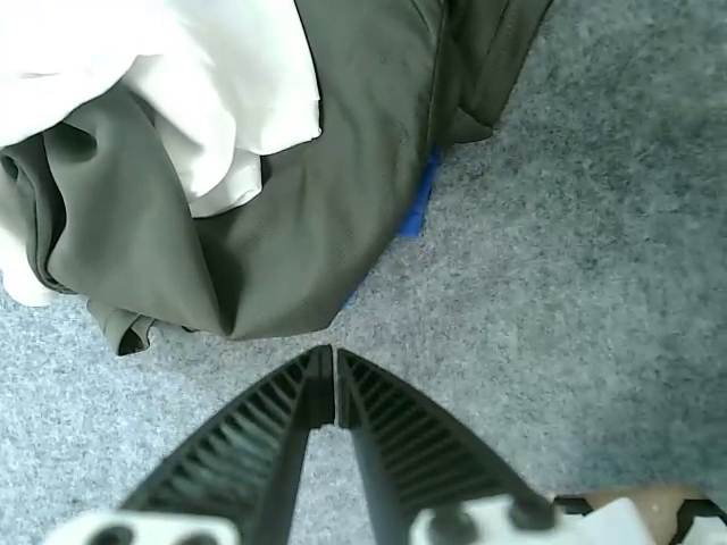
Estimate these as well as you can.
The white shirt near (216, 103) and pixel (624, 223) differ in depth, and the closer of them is the white shirt near (216, 103).
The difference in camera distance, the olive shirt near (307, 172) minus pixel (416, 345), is -2 inches.
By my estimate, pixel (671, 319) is 9 inches from the camera.
